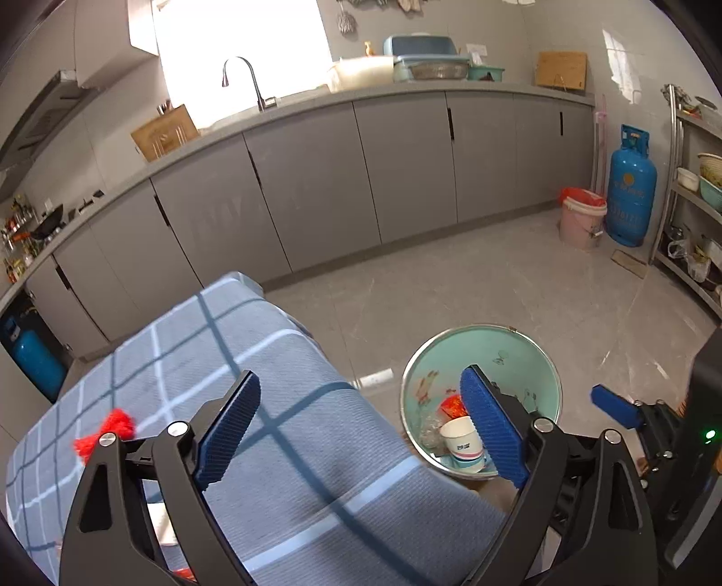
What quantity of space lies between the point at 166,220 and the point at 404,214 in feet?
3.441

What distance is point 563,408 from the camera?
0.584 m

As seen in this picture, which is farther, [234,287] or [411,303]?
[411,303]

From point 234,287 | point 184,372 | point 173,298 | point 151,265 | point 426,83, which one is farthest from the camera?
point 173,298

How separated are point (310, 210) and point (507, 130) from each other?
1.046 meters

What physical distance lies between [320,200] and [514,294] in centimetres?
86.4

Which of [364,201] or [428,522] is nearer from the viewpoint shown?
[428,522]

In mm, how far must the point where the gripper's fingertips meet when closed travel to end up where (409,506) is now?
121

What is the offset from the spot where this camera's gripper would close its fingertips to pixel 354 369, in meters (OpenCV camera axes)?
(-0.009, 0.203, 0.747)

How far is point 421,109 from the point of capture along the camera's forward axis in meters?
0.936

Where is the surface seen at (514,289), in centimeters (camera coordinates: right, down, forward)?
(62.6, -2.6, 99.4)

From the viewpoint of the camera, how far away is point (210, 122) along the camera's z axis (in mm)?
1175

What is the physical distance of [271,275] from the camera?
4.034 feet

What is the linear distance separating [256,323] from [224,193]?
2.780 ft

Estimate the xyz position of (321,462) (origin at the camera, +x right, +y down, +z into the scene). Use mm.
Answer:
(-29, 134, 194)

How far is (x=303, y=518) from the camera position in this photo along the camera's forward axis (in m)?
0.157

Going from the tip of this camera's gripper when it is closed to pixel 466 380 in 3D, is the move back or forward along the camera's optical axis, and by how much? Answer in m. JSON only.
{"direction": "back", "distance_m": 0.026}

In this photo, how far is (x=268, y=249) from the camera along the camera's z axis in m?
1.154

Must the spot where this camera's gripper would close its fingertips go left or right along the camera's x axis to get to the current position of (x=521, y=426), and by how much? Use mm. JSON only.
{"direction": "right", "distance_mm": 50}

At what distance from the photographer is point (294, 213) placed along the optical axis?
42.89 inches

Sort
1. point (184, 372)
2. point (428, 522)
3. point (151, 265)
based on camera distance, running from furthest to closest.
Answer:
point (151, 265)
point (184, 372)
point (428, 522)

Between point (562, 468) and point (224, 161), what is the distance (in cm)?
115.3

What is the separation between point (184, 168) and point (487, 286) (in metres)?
1.295

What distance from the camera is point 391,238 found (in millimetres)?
1273

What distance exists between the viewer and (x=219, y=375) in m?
0.289

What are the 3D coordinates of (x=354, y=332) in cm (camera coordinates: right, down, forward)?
(-1.2, 13.3, 100.2)
